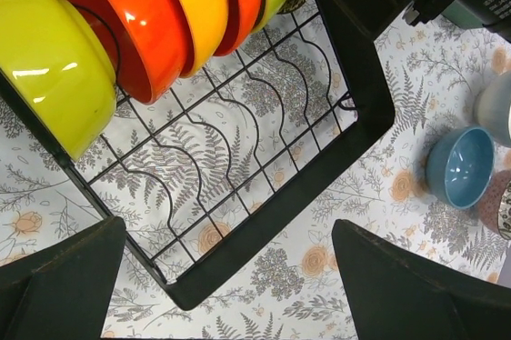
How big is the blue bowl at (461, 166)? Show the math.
Actual size ≈ 11.7 cm
Opposite edges: (442, 201), (479, 126)
Size in pixels = √((479 − 442)² + (201 − 126)²) = 84 px
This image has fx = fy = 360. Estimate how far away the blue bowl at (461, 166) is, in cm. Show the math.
Distance from the camera = focal length × actual size ÷ size in pixels = 360 × 11.7 ÷ 84 = 50.1 cm
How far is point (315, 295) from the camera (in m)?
0.461
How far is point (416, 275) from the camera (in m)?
0.086
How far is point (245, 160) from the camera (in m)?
0.372
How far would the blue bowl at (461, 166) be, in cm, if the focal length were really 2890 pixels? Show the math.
Distance from the camera = focal length × actual size ÷ size in pixels = 2890 × 11.7 ÷ 84 = 402.5 cm
